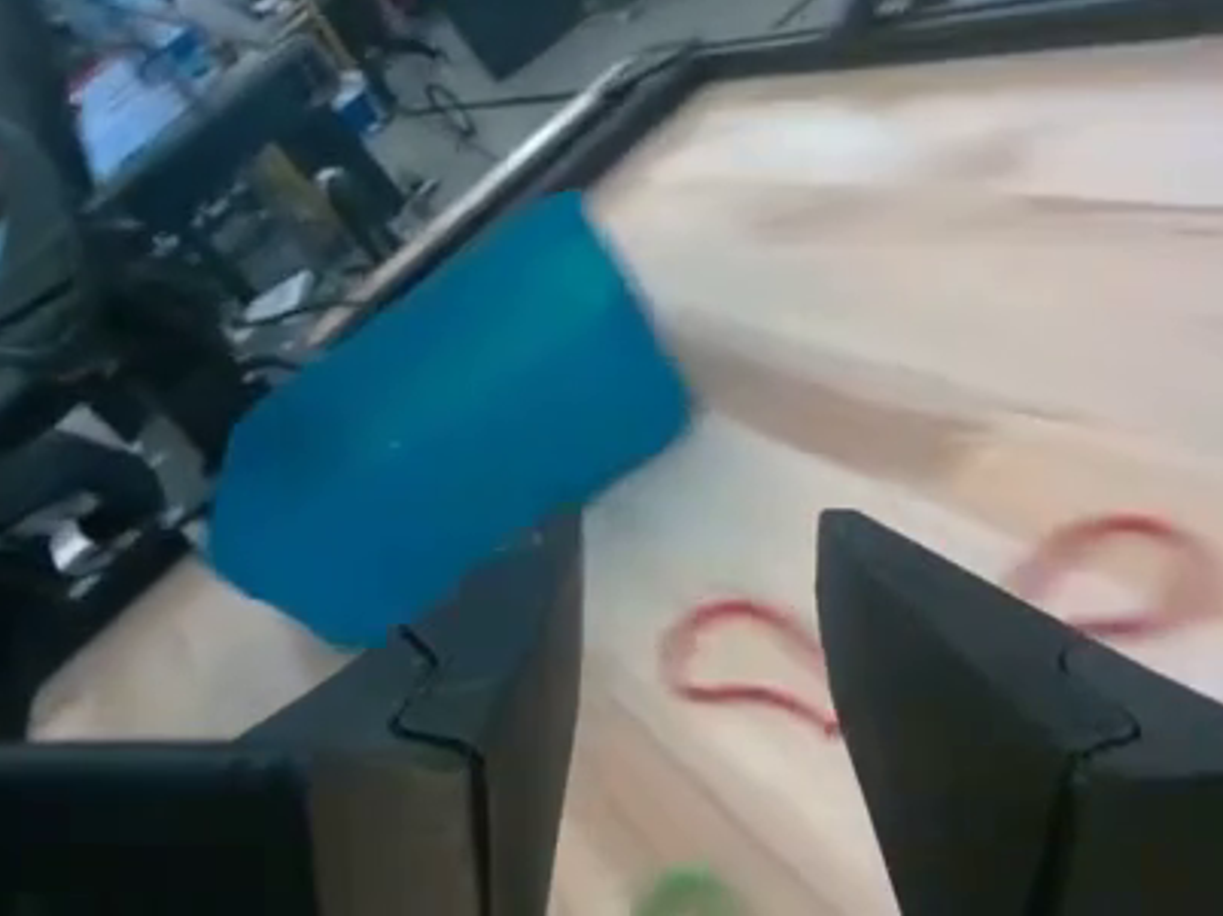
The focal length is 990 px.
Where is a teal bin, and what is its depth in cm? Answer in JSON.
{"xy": [494, 400], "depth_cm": 33.7}
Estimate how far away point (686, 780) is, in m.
0.253
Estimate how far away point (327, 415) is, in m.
0.452
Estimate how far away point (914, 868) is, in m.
0.081
